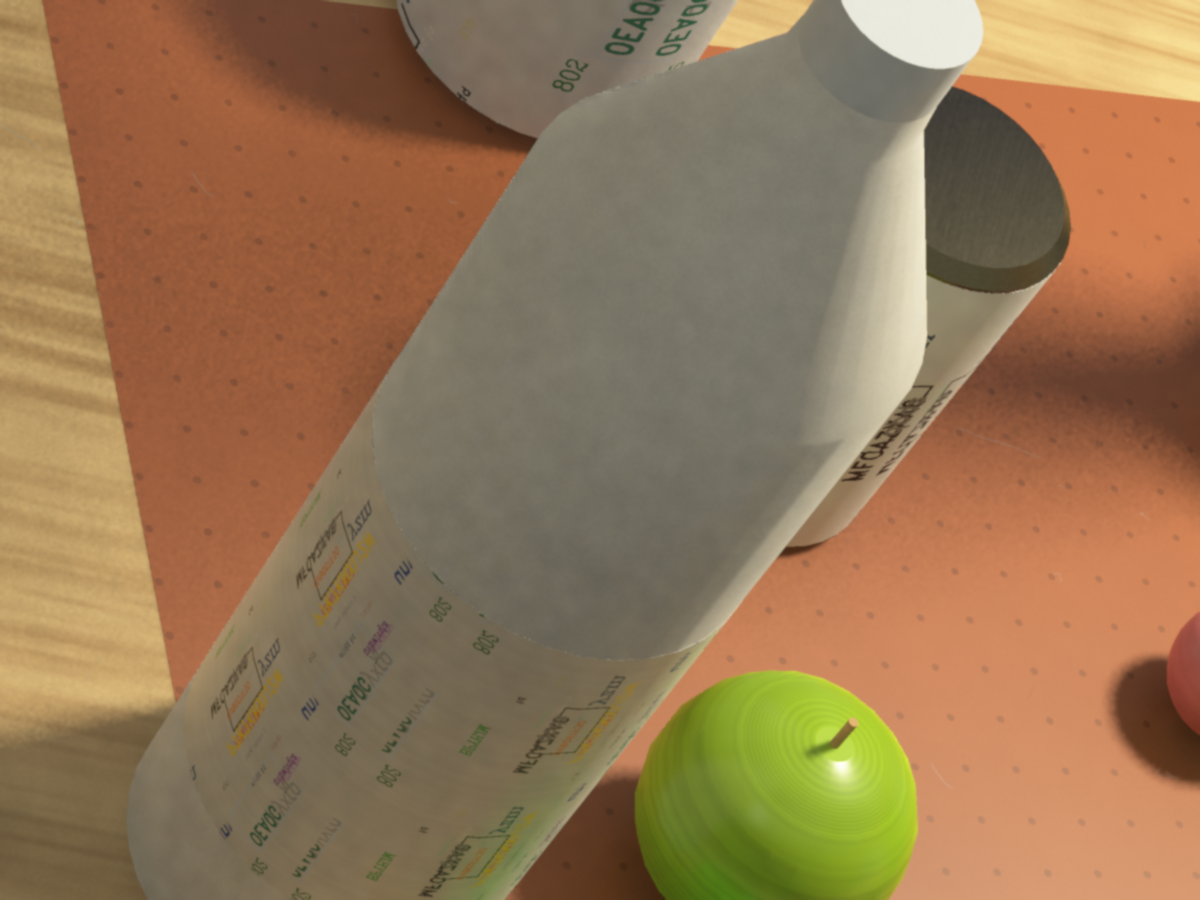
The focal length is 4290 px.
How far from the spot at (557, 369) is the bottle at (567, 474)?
2.4 cm
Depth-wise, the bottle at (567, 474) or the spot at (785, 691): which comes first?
the bottle at (567, 474)
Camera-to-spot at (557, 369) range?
81.8 cm
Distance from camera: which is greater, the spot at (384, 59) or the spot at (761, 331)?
the spot at (384, 59)
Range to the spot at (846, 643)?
111.6 cm
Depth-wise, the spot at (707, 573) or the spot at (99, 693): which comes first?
the spot at (707, 573)
